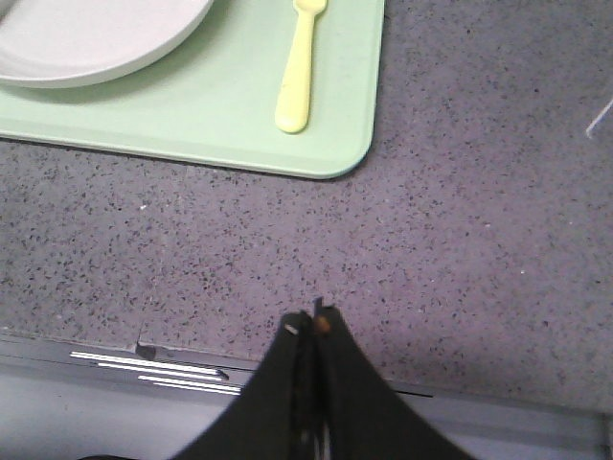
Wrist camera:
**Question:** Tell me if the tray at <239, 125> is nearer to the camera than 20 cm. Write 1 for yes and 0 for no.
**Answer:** 0

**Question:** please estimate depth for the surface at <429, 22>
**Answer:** 37.0 cm

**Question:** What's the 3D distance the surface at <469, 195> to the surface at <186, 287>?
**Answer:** 18.7 cm

